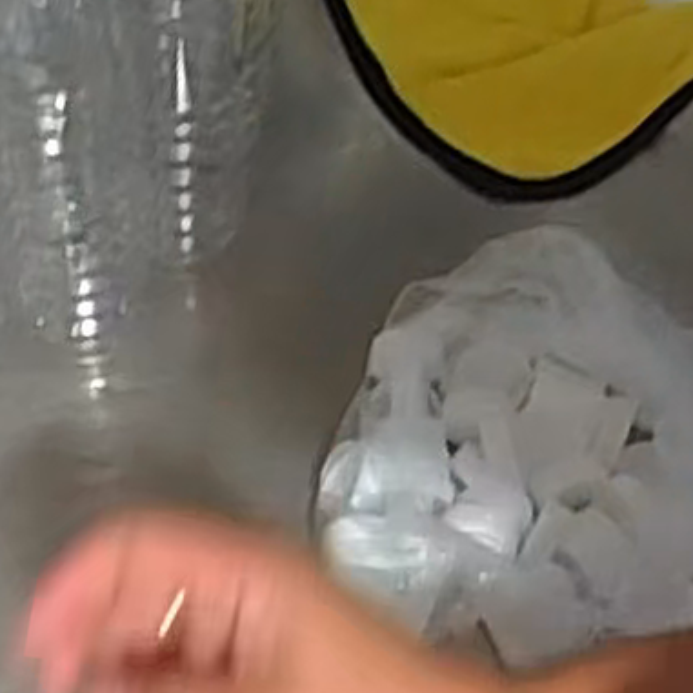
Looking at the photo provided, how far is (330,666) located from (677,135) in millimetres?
455

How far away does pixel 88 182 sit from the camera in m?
0.625

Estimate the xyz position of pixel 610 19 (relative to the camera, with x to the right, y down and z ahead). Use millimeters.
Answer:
(130, -161, 728)

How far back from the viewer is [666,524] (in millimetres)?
573

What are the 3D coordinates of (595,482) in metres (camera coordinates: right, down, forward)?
(0.098, 0.054, 0.573)

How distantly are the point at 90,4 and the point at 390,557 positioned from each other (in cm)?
22.3

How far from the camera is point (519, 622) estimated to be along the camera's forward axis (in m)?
0.524

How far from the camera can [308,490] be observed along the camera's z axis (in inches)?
23.55

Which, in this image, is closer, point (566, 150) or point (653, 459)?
point (653, 459)

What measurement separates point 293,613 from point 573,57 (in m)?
0.418

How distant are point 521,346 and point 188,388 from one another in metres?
0.142

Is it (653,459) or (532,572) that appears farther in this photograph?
(653,459)

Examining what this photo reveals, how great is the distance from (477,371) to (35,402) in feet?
0.619

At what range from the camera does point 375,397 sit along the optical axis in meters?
0.611

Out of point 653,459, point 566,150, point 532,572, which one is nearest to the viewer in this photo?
point 532,572

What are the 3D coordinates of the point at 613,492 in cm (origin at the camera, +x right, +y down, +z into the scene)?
(10.5, 5.7, 57.2)

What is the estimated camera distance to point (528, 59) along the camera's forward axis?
28.18 inches

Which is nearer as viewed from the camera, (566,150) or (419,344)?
(419,344)

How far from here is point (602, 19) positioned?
0.736 m

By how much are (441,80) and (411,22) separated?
44 millimetres

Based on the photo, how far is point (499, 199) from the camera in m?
0.695

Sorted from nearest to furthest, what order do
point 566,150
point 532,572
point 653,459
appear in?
point 532,572
point 653,459
point 566,150

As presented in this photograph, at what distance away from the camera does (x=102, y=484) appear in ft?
1.939
